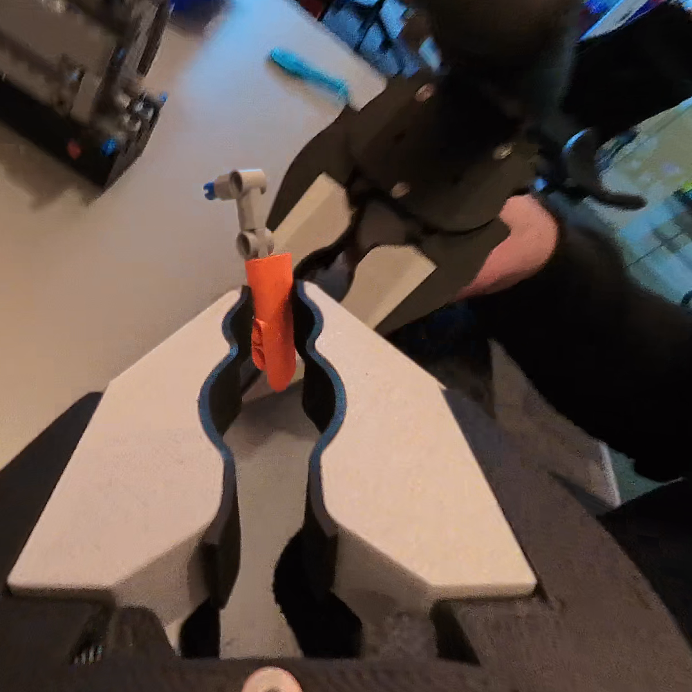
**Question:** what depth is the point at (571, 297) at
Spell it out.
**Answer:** Three hundred sixty-three millimetres.

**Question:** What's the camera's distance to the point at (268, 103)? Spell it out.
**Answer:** Four hundred nineteen millimetres.

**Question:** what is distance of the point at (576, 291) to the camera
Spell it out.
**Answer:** Three hundred sixty-one millimetres.

